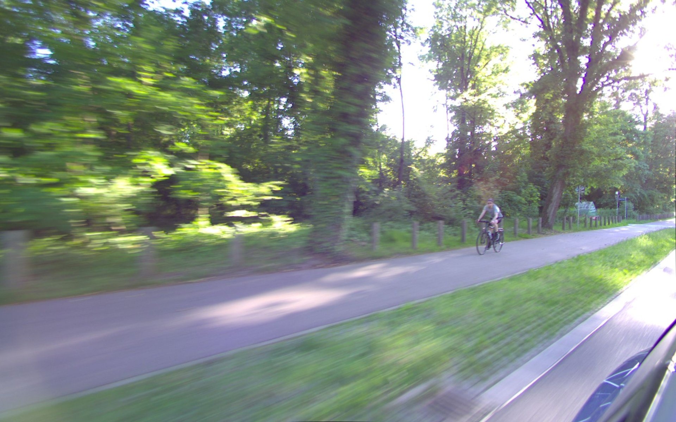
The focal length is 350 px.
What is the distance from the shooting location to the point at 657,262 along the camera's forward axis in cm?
1011

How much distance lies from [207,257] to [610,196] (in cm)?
5895

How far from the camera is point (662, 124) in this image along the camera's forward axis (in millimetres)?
53796

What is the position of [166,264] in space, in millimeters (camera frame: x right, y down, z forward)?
(-3072, 1020, 6434)

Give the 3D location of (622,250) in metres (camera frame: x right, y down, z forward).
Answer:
(9.26, 1.36, 11.19)

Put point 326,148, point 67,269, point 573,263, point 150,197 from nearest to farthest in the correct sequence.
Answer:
1. point 67,269
2. point 150,197
3. point 326,148
4. point 573,263

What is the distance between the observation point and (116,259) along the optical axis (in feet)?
20.8

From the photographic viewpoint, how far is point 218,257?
24.2 feet

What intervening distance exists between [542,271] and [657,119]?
6522cm

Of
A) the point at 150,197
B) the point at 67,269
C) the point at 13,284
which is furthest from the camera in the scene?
the point at 150,197

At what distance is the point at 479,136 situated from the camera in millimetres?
31192

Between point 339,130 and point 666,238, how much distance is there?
18624 mm

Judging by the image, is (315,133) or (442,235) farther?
(442,235)

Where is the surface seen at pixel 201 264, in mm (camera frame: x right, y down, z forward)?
(-2530, 1055, 6680)

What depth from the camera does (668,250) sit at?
12962 millimetres

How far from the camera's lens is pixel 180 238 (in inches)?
306

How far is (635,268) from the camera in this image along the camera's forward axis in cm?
864

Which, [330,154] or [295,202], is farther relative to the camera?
[295,202]

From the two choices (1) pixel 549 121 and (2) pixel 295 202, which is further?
(1) pixel 549 121

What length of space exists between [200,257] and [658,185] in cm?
6760

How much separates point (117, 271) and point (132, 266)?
10.5 inches

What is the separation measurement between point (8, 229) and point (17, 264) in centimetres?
136

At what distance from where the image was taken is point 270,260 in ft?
24.3
